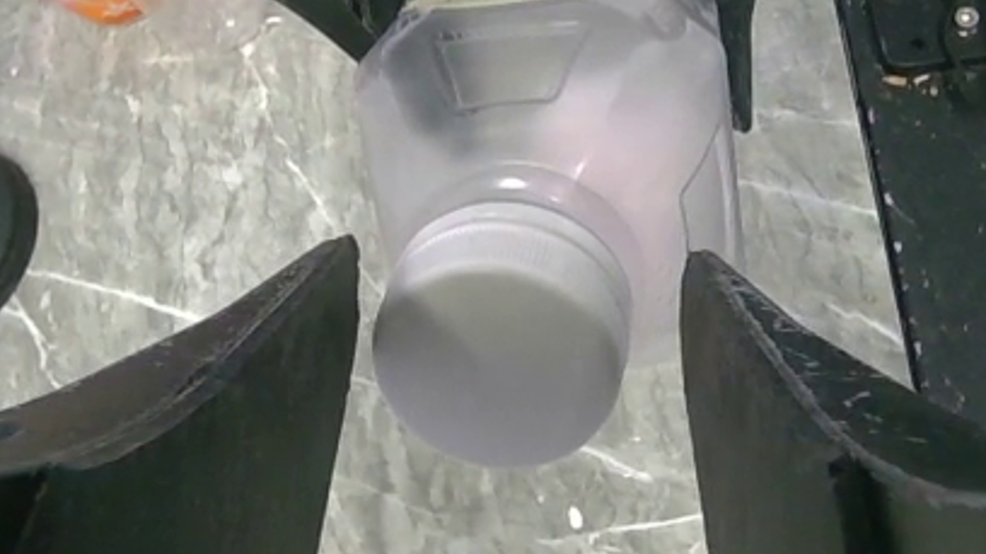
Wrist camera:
1. To grasp the white cap near x=503, y=320, what opening width is needed?
A) 3.7 centimetres B) 8.2 centimetres
A
2. Who's farther from the camera here, the white cap near x=503, y=320 or the bottle near x=547, y=114?
A) the bottle B) the white cap
A
